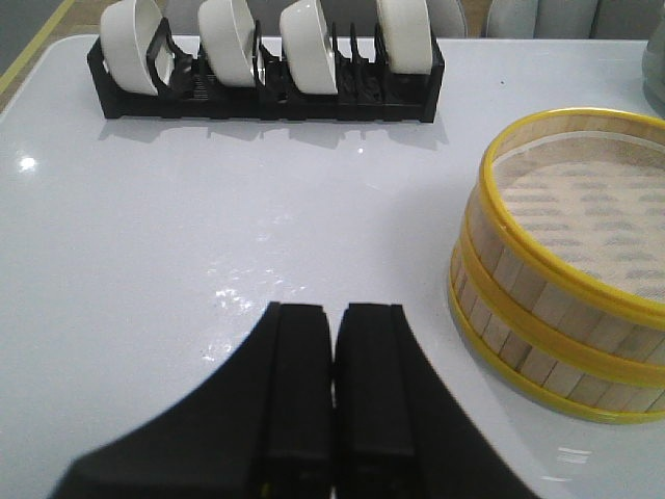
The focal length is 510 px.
estimated 3D distance, the spot at pixel (454, 255) to the spot at pixel (150, 178) (cm)	32.3
the spot at pixel (150, 178)/the spot at pixel (454, 255) farther from lens	spot at pixel (150, 178)
depth to the spot at pixel (450, 225) (cm)	51.2
the spot at pixel (486, 251) camera depth (cm)	36.3
camera proximity the spot at pixel (491, 381) vs the spot at pixel (44, 152)	spot at pixel (491, 381)
